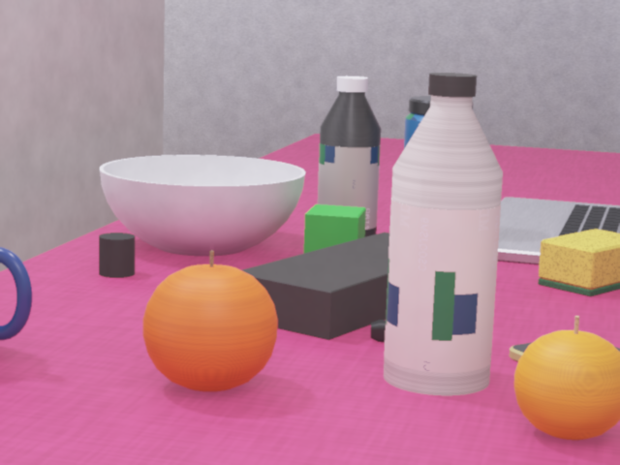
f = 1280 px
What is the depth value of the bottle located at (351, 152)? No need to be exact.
1239 mm, roughly.
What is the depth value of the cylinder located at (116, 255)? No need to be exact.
1085 mm, roughly.
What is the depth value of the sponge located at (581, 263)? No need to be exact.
1081 mm, roughly.
